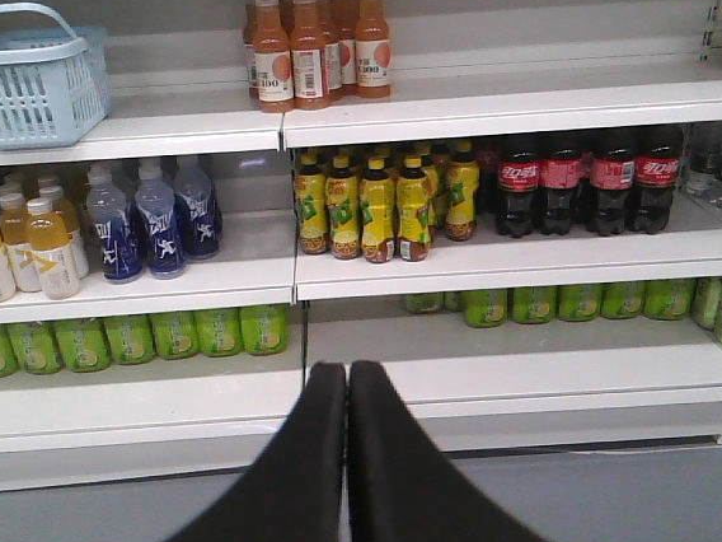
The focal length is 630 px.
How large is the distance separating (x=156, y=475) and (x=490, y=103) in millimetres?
991

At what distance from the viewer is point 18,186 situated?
1169mm

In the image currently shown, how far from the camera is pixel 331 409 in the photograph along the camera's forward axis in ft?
0.317

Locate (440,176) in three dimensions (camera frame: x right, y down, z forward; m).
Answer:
(0.160, -0.192, 1.274)

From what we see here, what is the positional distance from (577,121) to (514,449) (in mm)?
693

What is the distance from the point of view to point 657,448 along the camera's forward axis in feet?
4.446

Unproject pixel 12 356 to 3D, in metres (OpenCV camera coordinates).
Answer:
(-0.766, 0.188, 1.376)

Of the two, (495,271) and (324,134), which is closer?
(324,134)

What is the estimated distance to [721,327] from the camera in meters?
1.375

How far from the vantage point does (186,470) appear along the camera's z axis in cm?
130.1

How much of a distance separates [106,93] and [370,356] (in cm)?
74.8

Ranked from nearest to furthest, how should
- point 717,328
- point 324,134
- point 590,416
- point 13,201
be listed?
point 324,134 < point 13,201 < point 590,416 < point 717,328

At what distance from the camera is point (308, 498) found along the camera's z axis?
0.074 m

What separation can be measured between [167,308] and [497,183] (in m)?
0.714

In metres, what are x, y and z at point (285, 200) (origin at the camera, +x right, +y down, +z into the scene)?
(-0.180, -0.167, 1.481)

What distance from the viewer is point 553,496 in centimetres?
124.6

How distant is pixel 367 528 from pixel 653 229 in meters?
1.350

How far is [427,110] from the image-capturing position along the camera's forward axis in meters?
1.099

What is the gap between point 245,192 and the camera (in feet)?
4.809

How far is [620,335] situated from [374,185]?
0.686 m

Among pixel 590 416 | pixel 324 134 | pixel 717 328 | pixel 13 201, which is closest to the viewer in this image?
pixel 324 134

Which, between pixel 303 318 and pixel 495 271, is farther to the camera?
pixel 303 318

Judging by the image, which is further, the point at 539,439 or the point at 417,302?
the point at 417,302
